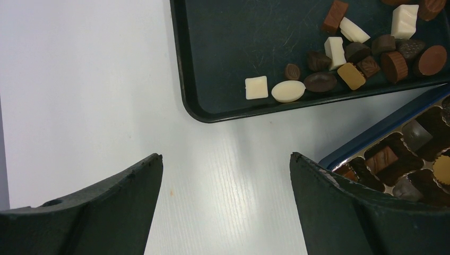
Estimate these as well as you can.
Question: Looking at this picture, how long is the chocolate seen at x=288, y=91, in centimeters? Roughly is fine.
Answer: I'd put the chocolate seen at x=288, y=91 at 4 centimeters.

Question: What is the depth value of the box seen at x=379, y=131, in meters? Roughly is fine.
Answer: It's 0.23 meters away.

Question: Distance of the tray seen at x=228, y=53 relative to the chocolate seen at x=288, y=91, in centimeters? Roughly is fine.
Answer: Looks like 10 centimeters.

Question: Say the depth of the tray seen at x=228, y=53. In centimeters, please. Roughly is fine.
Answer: Roughly 32 centimeters from the viewpoint.

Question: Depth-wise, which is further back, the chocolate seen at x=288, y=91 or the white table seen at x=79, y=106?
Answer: The farther one is the white table.

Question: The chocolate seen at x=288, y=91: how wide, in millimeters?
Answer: I'd estimate 27 millimeters.

